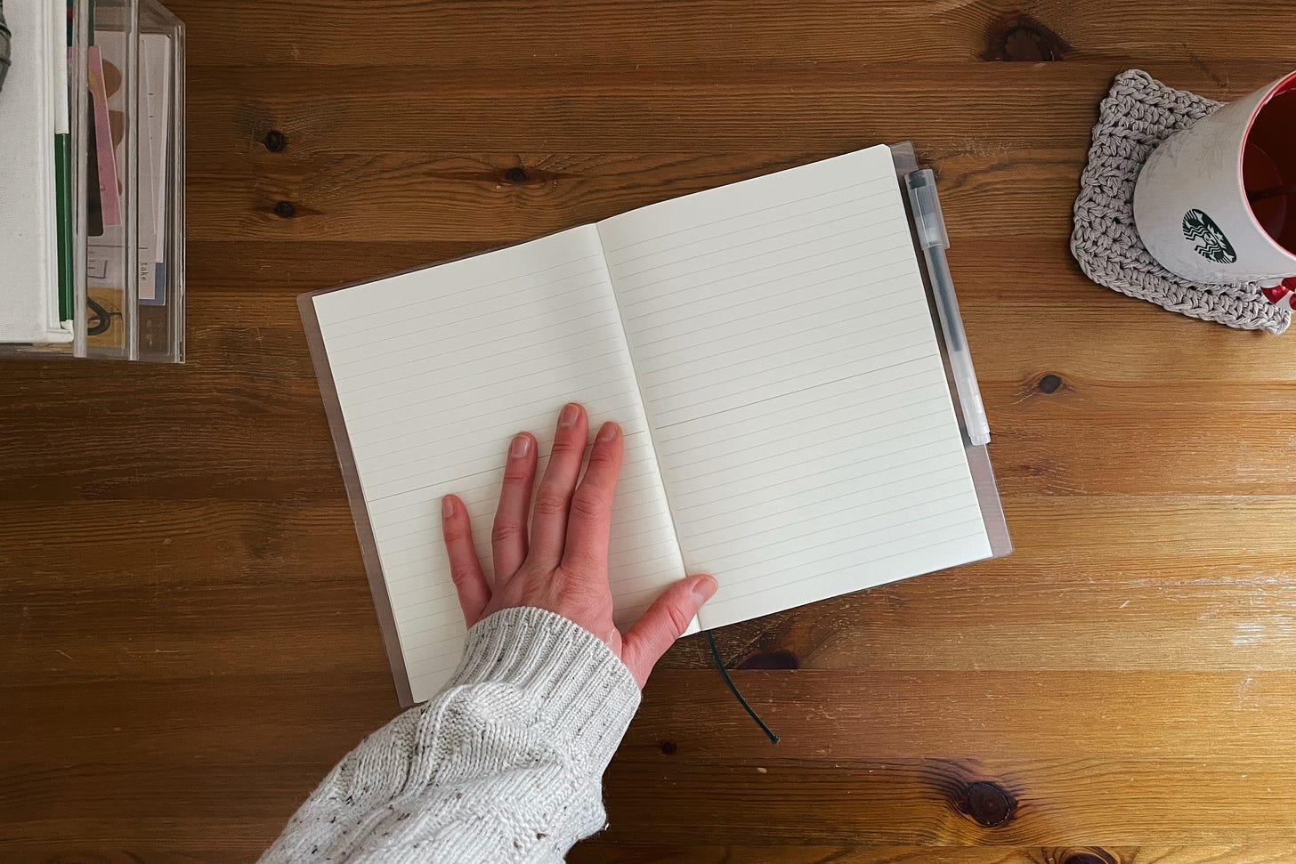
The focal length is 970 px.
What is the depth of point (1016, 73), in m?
0.484
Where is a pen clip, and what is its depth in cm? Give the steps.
Pixel: (927, 209)
Opposite edges: (917, 171), (935, 245)
Span in the image = √((935 − 917)² + (245 − 171)²) = 76 px
Actual span ≈ 3.8 cm
Distance from the camera = focal length × actual span / span in the image = 970 × 3.8 / 76 = 48.5 cm
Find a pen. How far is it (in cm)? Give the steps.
Pixel: (946, 301)
Opposite edges: (918, 171), (980, 443)
Span in the image = √((980 − 918)² + (443 − 171)²) = 279 px
Actual span ≈ 13.8 cm
Distance from the camera = focal length × actual span / span in the image = 970 × 13.8 / 279 = 48.0 cm
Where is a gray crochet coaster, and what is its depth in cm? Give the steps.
Pixel: (1114, 209)
Opposite edges: (1107, 94), (1202, 320)
Span in the image = √((1202 − 1107)² + (320 − 94)²) = 245 px
Actual span ≈ 12.0 cm
Distance from the camera = focal length × actual span / span in the image = 970 × 12.0 / 245 = 47.5 cm
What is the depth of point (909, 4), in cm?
48.5
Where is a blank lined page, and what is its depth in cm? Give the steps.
Pixel: (793, 383)
Opposite edges: (739, 185), (852, 590)
Span in the image = √((852 − 739)² + (590 − 185)²) = 420 px
Actual span ≈ 20.7 cm
Distance from the camera = focal length × actual span / span in the image = 970 × 20.7 / 420 = 47.8 cm
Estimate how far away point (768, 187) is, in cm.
48.1
